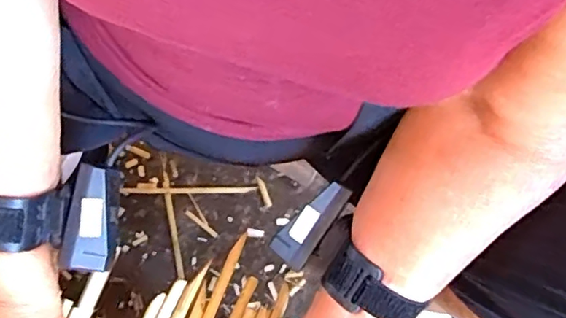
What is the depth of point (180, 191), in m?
0.762
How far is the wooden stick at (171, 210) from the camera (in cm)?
74.6
